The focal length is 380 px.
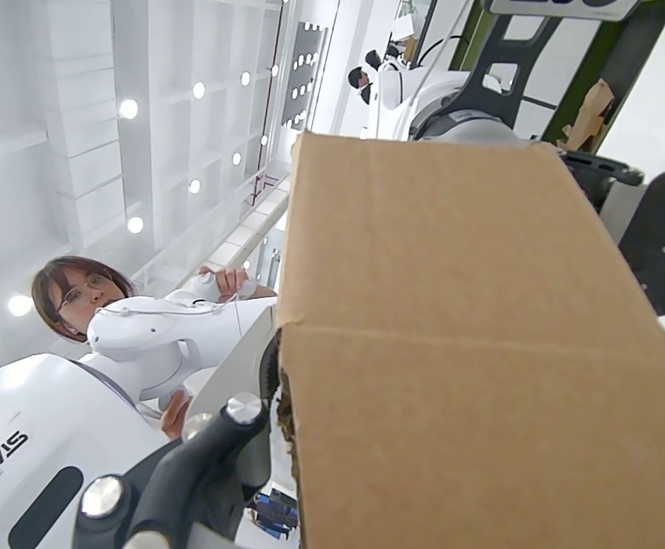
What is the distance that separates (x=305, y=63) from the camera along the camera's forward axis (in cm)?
703.8

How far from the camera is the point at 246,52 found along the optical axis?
6300mm

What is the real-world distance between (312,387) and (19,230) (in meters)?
4.98

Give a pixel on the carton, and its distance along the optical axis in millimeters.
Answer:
(480, 374), 64 millimeters

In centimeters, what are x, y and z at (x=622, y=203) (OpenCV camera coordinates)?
(12.1, -3.0, 16.1)

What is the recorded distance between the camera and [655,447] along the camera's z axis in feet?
0.20

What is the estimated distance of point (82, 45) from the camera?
3.75 metres

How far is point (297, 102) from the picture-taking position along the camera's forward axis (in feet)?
23.84

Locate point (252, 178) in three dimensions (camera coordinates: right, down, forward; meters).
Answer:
(-1.596, -1.843, 7.261)

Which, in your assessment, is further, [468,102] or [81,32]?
[81,32]

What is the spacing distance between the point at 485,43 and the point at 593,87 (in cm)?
90.2

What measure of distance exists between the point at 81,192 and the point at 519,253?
5.11 meters

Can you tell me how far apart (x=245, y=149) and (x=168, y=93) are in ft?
7.14

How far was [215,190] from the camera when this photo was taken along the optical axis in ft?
21.39

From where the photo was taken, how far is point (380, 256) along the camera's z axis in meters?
0.08

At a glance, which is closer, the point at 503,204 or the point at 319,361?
the point at 319,361

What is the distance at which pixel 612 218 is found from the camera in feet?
0.54

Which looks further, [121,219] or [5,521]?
[121,219]
